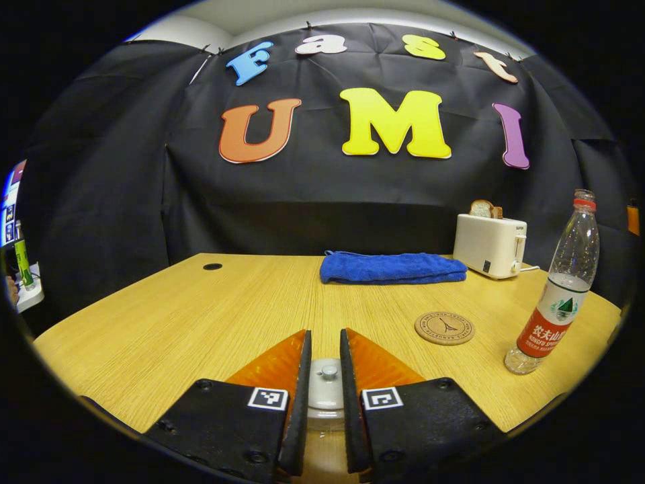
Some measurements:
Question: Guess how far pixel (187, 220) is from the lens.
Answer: 66.8 centimeters.

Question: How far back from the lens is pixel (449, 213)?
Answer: 55.4 centimeters.

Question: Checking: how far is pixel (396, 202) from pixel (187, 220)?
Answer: 70.8 centimeters.

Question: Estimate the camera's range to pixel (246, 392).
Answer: 6.0 centimeters.

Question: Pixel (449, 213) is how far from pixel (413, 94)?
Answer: 46.7 centimeters.

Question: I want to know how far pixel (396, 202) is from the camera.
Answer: 57.0 centimeters.

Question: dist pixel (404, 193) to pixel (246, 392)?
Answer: 61.0 centimeters.

